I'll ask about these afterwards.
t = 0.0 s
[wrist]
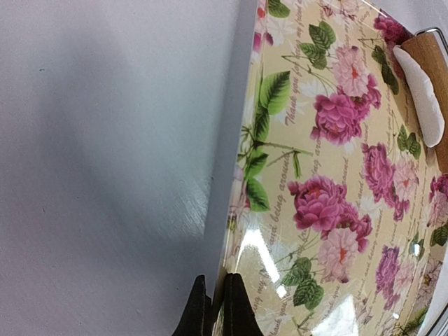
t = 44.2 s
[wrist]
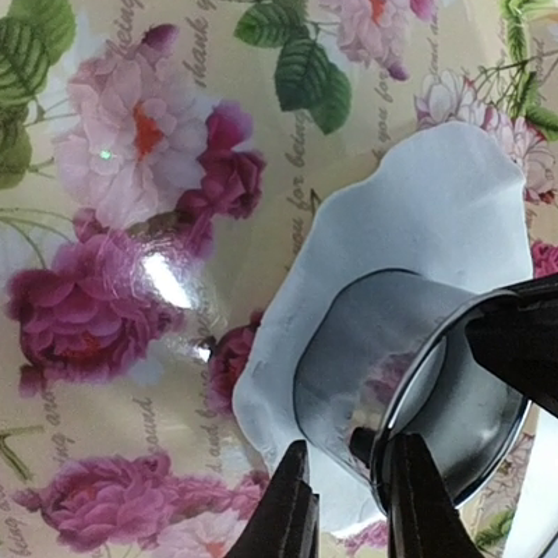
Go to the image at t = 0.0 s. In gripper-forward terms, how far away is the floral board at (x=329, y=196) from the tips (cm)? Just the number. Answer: 3.2
